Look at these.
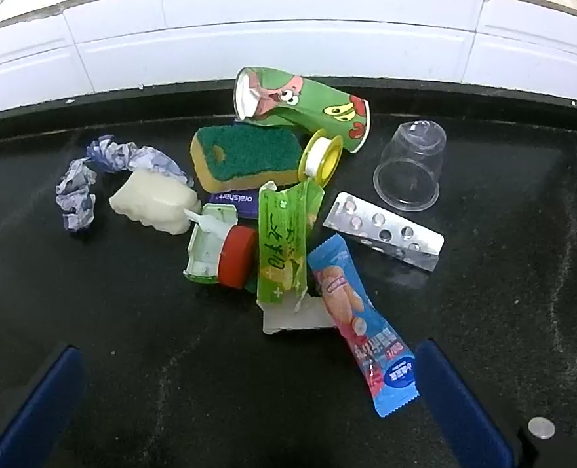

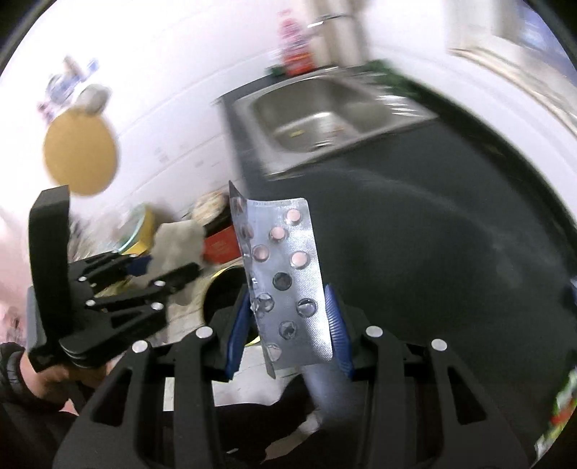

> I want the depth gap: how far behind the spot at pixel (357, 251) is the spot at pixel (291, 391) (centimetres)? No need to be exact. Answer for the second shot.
About 47 centimeters further away.
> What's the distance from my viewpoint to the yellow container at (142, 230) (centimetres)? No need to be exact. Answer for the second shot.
Around 90 centimeters.
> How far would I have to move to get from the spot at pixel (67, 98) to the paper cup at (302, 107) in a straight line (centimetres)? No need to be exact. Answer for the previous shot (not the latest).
I get 30 centimeters.
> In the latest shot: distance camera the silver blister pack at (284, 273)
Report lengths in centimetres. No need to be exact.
Estimated at 12 centimeters.
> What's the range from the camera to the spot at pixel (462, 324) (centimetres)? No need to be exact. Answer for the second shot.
That's 19 centimeters.
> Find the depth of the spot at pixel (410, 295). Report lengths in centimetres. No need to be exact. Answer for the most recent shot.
The spot at pixel (410, 295) sits about 23 centimeters away.
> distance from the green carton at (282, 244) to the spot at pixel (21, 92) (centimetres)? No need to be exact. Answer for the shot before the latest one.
The distance is about 40 centimeters.
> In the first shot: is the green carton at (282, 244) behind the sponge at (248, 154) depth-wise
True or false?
False.
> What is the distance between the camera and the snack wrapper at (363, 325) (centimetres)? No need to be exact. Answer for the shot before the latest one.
That's 29 centimeters.
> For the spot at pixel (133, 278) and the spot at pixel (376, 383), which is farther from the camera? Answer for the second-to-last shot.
My answer is the spot at pixel (133, 278).
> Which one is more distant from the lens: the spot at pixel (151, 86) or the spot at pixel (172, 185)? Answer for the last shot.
The more distant is the spot at pixel (172, 185).
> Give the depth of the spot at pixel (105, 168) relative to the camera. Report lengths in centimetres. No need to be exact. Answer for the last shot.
78 centimeters or so.
